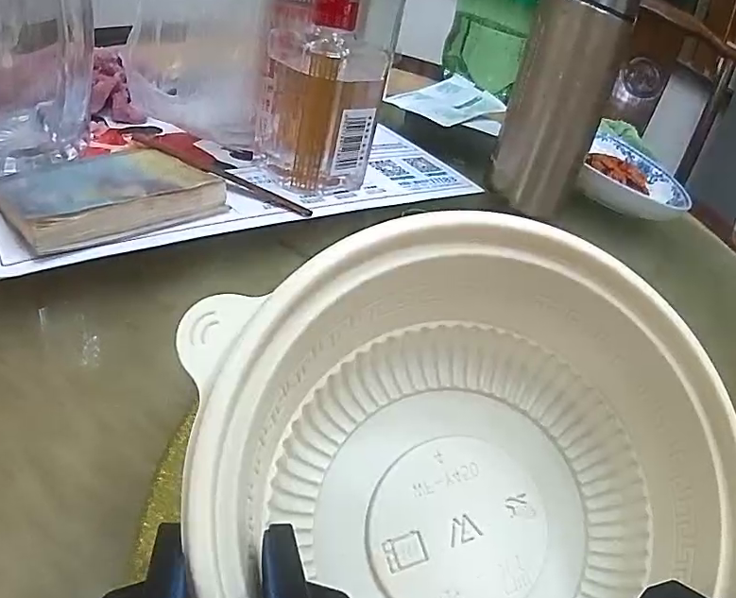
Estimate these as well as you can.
Quick one: the spot at 573,224 nearer the lens than the spot at 595,458? No.
How much further from the lens than the spot at 623,573 is the spot at 542,14? No need to be exact. Use a full sentence. The spot at 542,14 is farther from the camera than the spot at 623,573 by 20 centimetres.
Given 100 centimetres, is the spot at 695,220 nearer the camera than that? Yes.
Find the distance between the spot at 402,238 and the camera. No need to be exact. Use a full sentence. The estimated depth of the spot at 402,238 from the camera is 15 centimetres.
